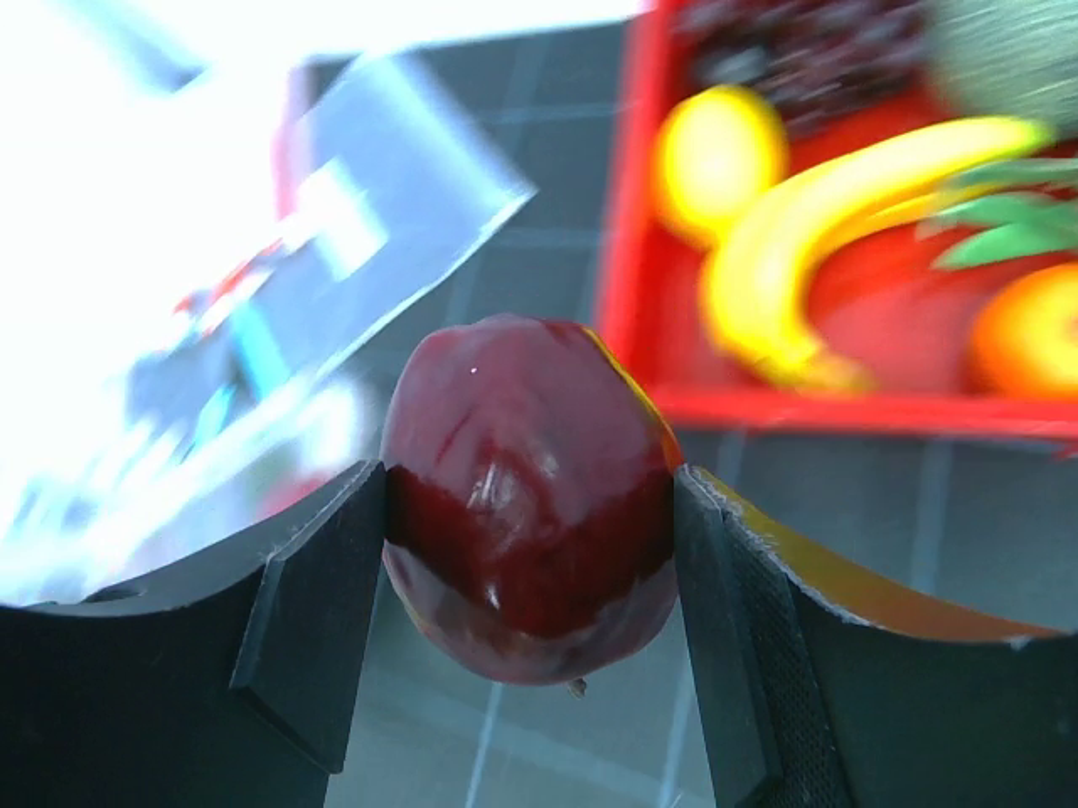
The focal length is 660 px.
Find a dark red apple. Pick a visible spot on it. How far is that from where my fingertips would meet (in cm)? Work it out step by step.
Where the fingertips would meet: at (529, 482), depth ≈ 14.9 cm
Dark red apple: at (522, 455), depth ≈ 12.5 cm
Forward = object depth − fingertip depth = 12.5 − 14.9 = -2.4 cm
Right of the fingertips ≈ -0.1 cm
Down from the fingertips ≈ -0.8 cm
Total distance = √(forward² + right² + down²) = √((-2.4)² + (-0.1)² + (-0.8)²) = 2.5 cm
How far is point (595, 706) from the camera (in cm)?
37.1
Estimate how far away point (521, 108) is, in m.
0.520
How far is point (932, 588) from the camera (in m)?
0.326
